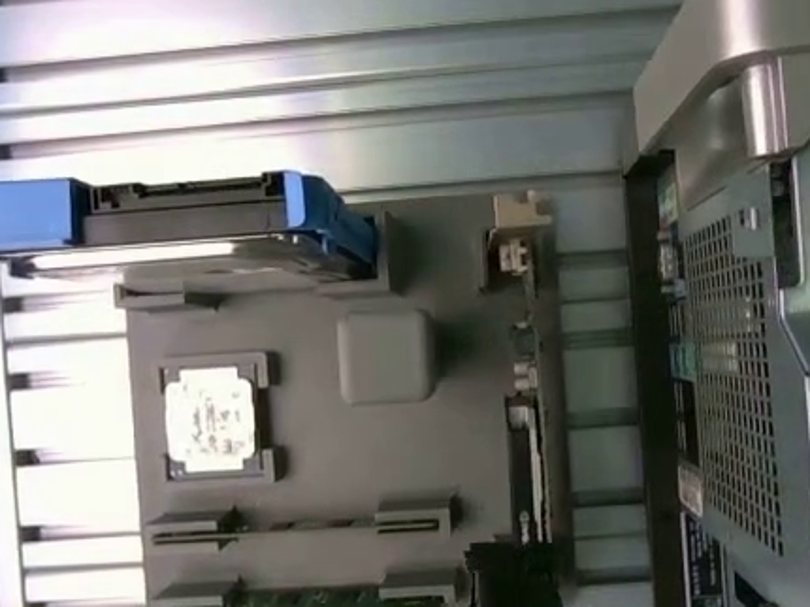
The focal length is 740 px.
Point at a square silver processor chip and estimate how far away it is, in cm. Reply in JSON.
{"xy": [208, 402], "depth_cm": 35.8}
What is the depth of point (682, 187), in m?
0.311
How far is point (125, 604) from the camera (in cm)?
38.1
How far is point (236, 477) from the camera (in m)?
0.360
